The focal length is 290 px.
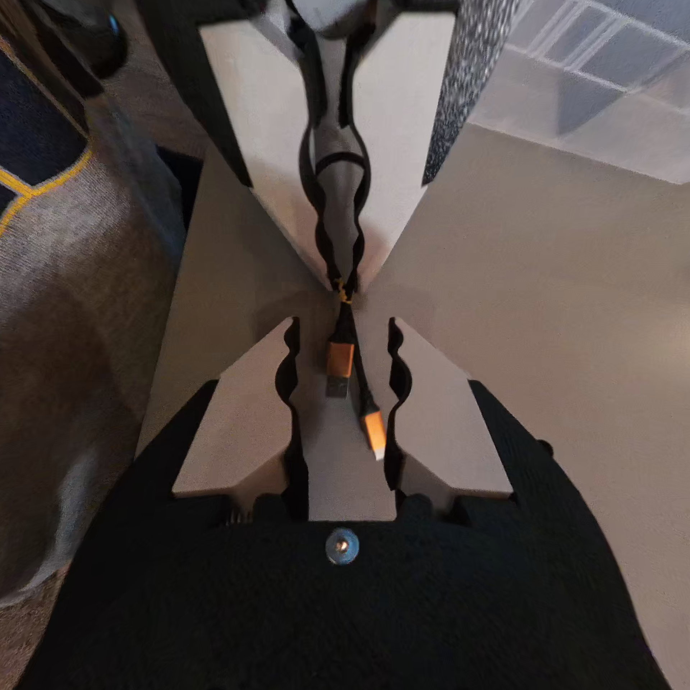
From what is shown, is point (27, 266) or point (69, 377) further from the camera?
point (69, 377)

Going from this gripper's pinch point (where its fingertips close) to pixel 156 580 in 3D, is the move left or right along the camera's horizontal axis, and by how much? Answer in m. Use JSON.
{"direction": "left", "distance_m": 0.030}

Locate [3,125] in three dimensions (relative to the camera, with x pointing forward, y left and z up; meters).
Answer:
(0.103, 0.122, 0.078)

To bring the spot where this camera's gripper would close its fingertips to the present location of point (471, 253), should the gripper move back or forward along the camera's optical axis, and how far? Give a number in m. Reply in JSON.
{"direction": "forward", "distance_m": 0.042}

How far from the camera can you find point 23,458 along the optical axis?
137mm

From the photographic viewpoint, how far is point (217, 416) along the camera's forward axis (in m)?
0.080

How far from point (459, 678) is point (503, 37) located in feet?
0.418

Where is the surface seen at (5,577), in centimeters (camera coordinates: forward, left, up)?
(13.9, 16.3, -11.2)

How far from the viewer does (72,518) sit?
0.173 metres

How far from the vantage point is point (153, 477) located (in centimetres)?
6.5

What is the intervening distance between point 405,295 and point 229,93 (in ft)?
0.421

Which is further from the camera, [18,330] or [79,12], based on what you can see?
[79,12]

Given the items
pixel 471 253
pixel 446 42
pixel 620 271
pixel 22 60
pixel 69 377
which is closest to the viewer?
pixel 446 42

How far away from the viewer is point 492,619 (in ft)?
0.138

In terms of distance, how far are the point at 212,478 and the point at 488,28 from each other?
12.6 cm

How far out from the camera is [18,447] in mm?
133

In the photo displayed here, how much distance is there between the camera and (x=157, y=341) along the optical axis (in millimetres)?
198

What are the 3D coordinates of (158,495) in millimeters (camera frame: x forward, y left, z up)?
(62, 40, -32)

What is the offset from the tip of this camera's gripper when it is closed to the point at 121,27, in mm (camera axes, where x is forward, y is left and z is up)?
(607, 586, 820)

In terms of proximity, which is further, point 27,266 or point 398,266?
point 398,266

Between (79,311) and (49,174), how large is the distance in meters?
0.061

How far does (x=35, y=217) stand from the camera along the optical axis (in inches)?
4.74

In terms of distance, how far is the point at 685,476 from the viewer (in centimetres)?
22.4

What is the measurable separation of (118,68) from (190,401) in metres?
1.132

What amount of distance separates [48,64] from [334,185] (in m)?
0.135

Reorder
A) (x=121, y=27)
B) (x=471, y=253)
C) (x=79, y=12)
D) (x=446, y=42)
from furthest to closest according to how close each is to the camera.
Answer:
(x=121, y=27) > (x=79, y=12) > (x=471, y=253) > (x=446, y=42)

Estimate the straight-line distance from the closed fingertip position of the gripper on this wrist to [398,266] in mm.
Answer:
58
